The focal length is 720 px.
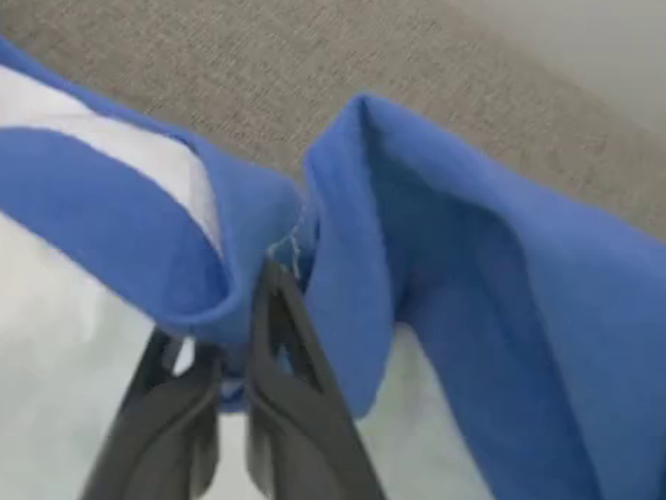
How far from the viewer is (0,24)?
203 mm

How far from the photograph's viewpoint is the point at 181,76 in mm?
216

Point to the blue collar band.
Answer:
(32, 177)

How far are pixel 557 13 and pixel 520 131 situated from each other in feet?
0.43

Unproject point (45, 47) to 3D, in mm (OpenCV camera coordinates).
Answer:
(-87, -61, 205)

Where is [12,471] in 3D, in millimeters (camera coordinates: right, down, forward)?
(-68, 47, 149)

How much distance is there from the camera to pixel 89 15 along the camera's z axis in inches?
8.45

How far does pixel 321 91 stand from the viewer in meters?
0.23

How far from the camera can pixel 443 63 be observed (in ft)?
0.84

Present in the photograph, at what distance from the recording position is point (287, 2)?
0.24m

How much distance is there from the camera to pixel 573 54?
36.5cm

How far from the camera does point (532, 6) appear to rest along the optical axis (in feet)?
1.17
